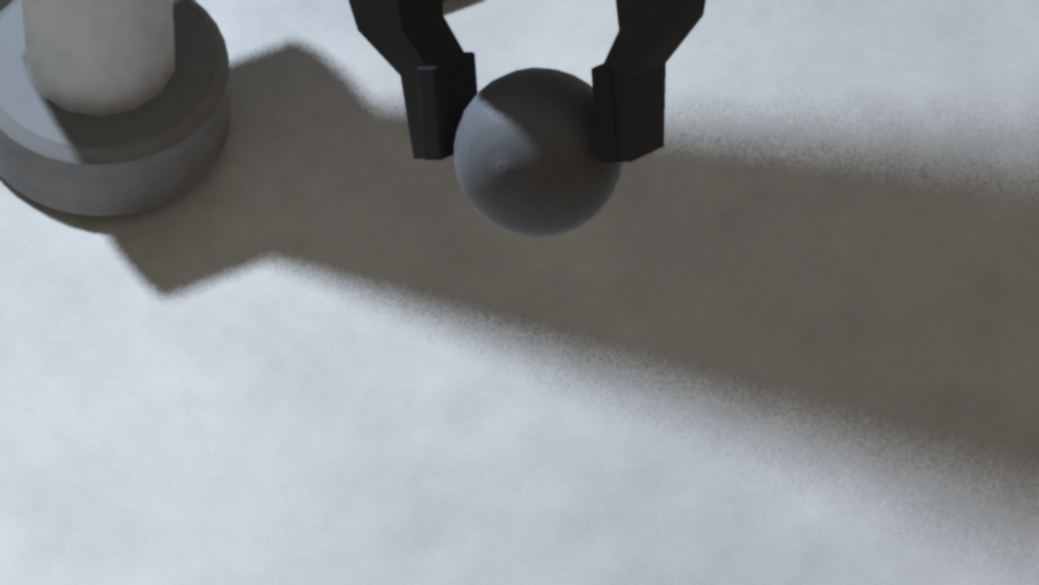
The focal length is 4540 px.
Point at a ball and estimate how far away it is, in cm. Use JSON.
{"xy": [533, 154], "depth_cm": 112.2}
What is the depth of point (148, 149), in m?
1.496
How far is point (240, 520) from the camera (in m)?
1.446
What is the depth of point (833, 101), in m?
1.560
